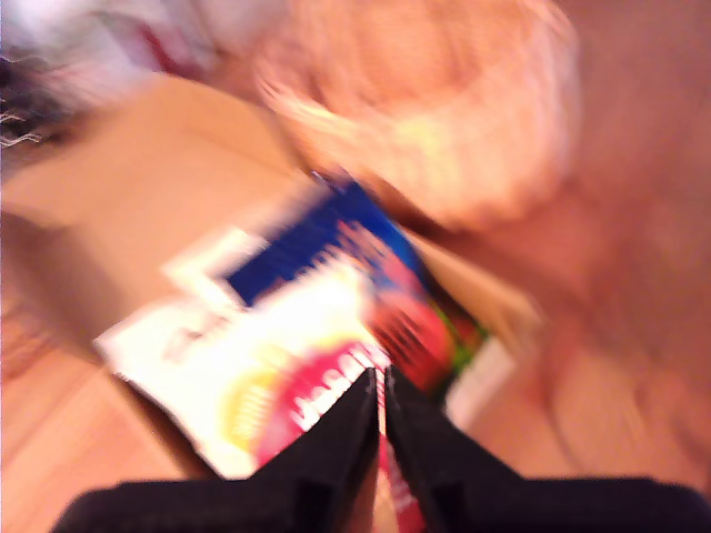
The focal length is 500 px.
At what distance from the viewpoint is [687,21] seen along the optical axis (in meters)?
0.512

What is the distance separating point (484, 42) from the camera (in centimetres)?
41.2

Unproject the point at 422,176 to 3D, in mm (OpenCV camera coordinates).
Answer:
(39, -63, 327)

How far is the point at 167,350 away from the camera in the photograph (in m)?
0.318

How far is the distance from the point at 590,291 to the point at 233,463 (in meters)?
0.262

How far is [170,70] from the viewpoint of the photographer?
23.69 inches

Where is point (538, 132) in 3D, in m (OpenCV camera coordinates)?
(0.108, -0.086, 0.310)

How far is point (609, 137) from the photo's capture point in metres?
0.441

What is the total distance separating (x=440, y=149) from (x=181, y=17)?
431mm

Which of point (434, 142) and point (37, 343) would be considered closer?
point (434, 142)

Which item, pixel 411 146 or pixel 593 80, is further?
pixel 593 80

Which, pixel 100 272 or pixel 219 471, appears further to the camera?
pixel 100 272

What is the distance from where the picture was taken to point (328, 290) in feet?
1.019

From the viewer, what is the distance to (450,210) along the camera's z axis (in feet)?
1.141

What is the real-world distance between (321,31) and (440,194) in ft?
0.638

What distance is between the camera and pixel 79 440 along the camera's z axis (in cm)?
38.2

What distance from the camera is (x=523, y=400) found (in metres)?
0.322

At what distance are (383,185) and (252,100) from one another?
324 mm

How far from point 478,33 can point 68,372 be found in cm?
44.0

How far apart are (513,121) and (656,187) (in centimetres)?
16.9

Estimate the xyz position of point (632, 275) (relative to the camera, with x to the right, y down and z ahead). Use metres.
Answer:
(0.191, 0.002, 0.357)
